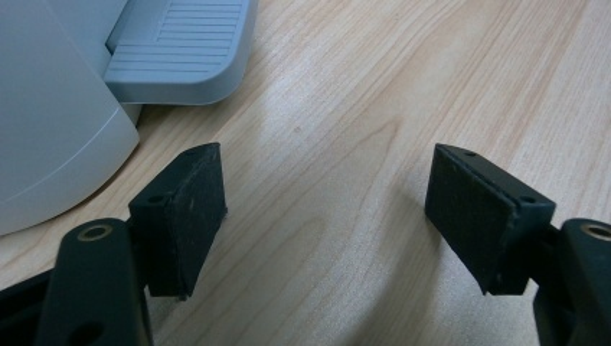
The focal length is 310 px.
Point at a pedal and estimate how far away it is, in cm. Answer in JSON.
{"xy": [179, 49], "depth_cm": 9.5}
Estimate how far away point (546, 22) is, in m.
0.15
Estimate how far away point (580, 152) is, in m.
0.12
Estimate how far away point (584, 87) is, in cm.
13.1
